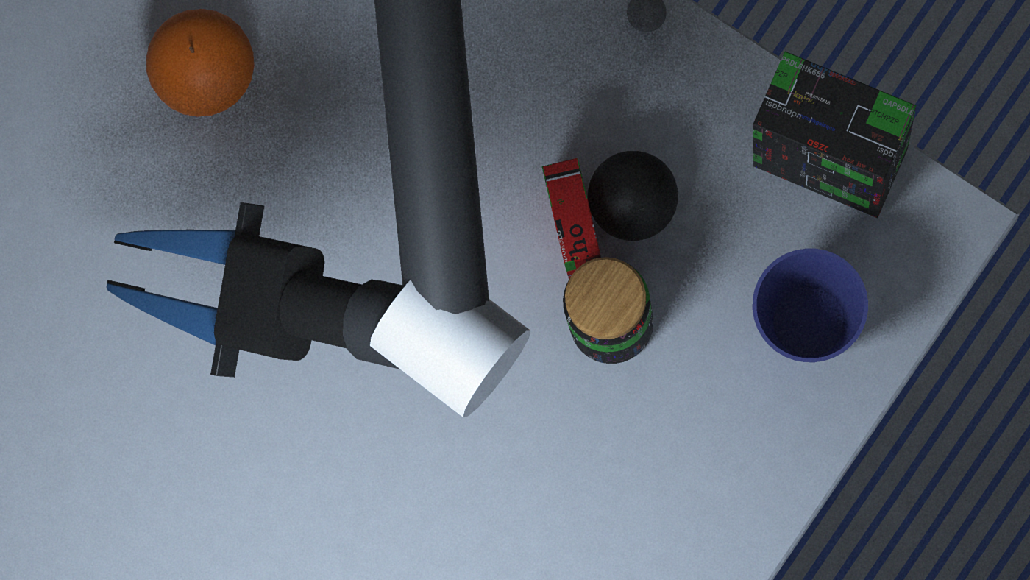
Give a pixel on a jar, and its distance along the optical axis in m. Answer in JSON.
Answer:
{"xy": [608, 310], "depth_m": 2.686}

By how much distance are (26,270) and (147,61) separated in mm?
184

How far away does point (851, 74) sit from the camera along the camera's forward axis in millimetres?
3696

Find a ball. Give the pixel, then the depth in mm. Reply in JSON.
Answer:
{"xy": [646, 15], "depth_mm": 2815}

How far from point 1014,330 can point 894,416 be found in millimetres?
142

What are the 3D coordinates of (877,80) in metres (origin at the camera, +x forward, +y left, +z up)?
(3.693, -0.354, 0.204)

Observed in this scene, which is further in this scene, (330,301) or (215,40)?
(215,40)

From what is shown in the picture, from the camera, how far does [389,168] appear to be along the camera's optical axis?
111.72 inches

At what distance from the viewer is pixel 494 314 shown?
97.22 inches

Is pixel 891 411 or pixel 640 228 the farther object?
pixel 891 411

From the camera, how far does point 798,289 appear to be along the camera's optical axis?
2.799m

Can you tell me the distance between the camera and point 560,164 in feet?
9.016

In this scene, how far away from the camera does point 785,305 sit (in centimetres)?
279.8

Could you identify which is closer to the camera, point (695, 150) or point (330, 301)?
point (330, 301)

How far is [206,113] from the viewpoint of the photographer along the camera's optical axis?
9.228 ft

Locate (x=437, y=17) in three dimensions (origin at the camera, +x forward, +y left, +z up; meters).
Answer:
(2.418, 0.050, 0.174)

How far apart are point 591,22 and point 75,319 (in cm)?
44.7

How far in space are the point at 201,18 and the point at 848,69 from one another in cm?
105.7

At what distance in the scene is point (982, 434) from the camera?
3629mm
